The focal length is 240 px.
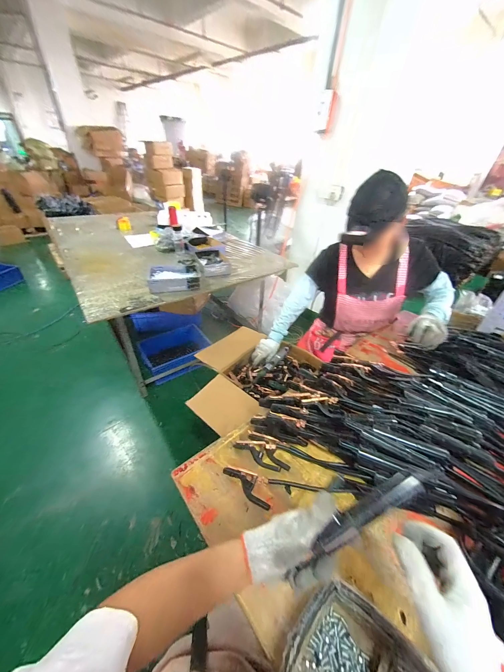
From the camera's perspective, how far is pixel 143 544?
106.2cm

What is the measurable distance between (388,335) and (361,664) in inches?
37.29

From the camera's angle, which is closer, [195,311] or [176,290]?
[176,290]

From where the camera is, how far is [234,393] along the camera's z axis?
3.059 feet

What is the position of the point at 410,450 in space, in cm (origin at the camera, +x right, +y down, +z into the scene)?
(35.1, 25.3, 53.3)

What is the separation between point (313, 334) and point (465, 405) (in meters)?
0.658

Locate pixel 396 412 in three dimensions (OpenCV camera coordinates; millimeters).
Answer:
(378, 200, 632)

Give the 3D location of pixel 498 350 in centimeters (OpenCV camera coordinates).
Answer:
(77.5, 4.7, 75.9)

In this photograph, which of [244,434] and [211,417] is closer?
[244,434]

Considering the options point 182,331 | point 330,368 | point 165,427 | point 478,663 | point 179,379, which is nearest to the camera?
point 478,663

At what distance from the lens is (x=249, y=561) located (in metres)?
0.308

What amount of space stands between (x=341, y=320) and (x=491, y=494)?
0.687 metres

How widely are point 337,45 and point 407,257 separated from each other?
1.692 meters

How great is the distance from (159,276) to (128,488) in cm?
113.5

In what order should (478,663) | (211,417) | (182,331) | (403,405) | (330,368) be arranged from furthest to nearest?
(182,331), (211,417), (330,368), (403,405), (478,663)

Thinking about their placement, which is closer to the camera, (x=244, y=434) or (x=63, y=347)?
(x=244, y=434)

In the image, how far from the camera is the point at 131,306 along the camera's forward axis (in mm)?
1140

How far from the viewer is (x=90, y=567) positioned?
3.204 ft

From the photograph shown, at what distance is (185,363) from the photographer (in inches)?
68.92

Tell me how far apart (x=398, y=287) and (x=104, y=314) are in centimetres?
121.1

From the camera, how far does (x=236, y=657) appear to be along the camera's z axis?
0.396m

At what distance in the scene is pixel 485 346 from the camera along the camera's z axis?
0.771 meters

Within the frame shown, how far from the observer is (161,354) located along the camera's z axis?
2.034m
